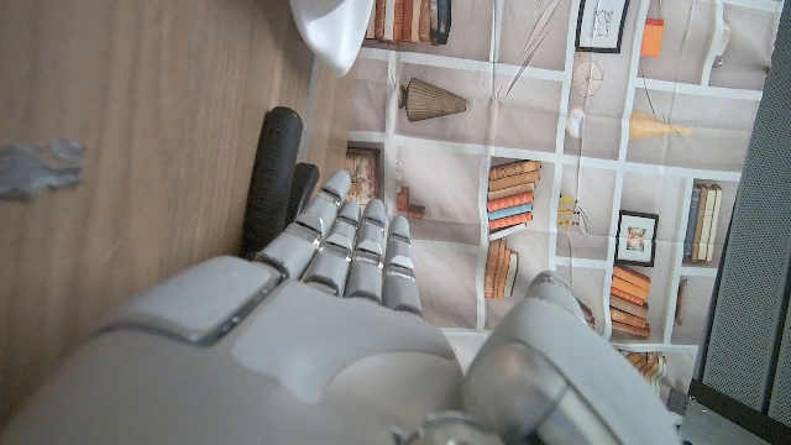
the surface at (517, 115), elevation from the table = 32.0 cm
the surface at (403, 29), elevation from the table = 7.2 cm
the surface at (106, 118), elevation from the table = 0.0 cm
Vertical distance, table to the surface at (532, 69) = 33.4 cm
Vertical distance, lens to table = 8.8 cm
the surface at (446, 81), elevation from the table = 16.9 cm
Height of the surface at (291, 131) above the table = 1.9 cm
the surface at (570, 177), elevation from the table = 45.4 cm
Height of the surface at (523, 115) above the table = 33.3 cm
